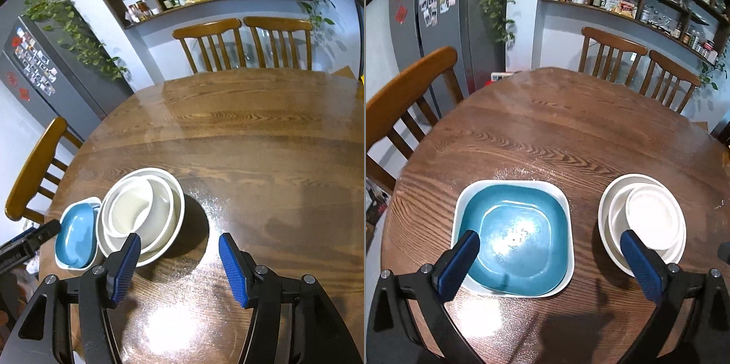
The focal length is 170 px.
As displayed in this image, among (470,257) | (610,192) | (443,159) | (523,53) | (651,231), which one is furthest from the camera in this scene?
(523,53)

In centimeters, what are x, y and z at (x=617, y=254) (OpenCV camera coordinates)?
(7.1, 7.5, 15.4)

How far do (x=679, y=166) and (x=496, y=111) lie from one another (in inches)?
16.67

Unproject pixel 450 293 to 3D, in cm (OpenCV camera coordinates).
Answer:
(-5.0, 5.7, 6.3)

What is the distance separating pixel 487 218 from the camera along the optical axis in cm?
19.9

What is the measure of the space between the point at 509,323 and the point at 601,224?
16.1 centimetres

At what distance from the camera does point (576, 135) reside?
311 mm

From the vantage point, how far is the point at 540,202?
0.676ft

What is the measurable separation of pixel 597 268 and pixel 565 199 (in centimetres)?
9.9

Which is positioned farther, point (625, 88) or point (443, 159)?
point (625, 88)

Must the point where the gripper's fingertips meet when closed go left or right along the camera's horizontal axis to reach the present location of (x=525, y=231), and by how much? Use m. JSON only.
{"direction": "left", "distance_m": 0.029}

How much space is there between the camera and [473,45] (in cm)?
70.2

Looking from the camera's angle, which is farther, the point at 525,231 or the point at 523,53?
the point at 523,53

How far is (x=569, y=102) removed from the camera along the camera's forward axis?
1.227ft

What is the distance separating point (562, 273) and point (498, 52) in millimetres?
1374

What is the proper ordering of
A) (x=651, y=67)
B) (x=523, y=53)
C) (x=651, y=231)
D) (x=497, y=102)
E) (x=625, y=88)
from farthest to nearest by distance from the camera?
(x=523, y=53) → (x=651, y=67) → (x=625, y=88) → (x=497, y=102) → (x=651, y=231)

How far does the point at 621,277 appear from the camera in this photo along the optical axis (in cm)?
18.5

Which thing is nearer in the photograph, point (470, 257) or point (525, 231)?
point (470, 257)

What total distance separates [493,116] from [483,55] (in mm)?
923

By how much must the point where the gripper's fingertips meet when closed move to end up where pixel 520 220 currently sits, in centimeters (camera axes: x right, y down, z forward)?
(-3.7, 1.0, 7.2)

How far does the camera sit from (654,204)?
0.588 ft

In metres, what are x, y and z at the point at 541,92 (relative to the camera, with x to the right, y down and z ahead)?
(-0.016, -0.224, 0.387)

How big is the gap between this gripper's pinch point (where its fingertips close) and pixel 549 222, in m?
0.071

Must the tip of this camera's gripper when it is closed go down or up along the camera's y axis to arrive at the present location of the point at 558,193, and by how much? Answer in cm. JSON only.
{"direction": "up", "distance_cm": 2.1}

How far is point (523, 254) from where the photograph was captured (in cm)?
18.3

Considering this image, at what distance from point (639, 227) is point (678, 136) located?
38.8 centimetres

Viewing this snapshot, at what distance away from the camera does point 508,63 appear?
41.89 inches
